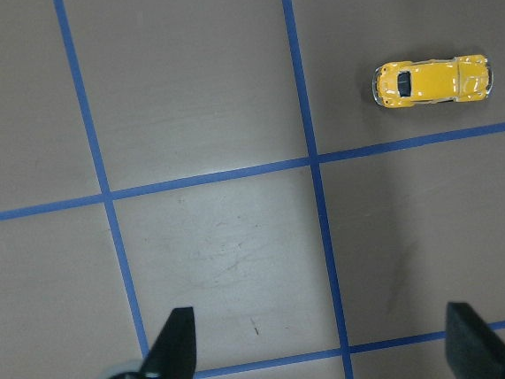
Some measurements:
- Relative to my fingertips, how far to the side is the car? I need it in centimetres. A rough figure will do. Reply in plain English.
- Estimate: 17 cm right.
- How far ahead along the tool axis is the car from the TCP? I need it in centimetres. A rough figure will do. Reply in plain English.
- Roughly 28 cm.
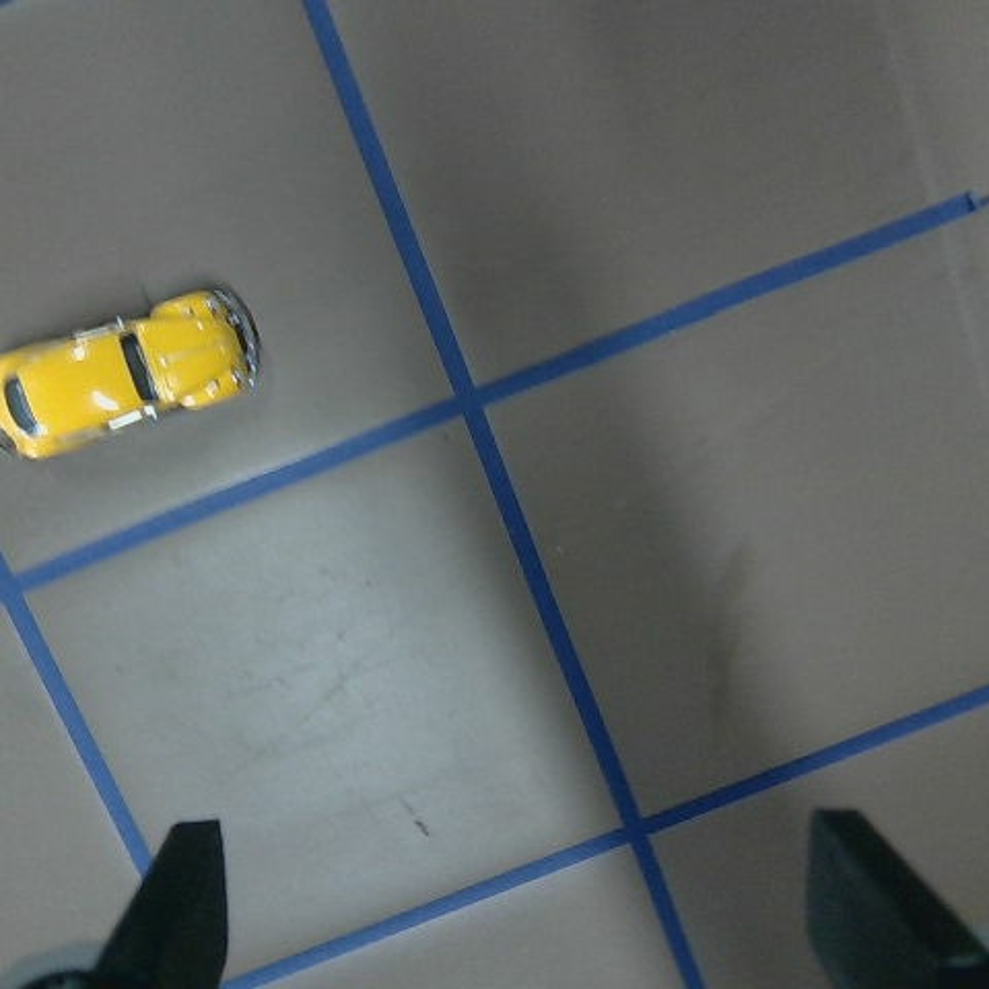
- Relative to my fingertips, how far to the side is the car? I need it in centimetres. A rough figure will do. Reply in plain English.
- Estimate: 17 cm left.
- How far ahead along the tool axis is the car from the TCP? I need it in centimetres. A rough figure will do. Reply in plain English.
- Roughly 26 cm.
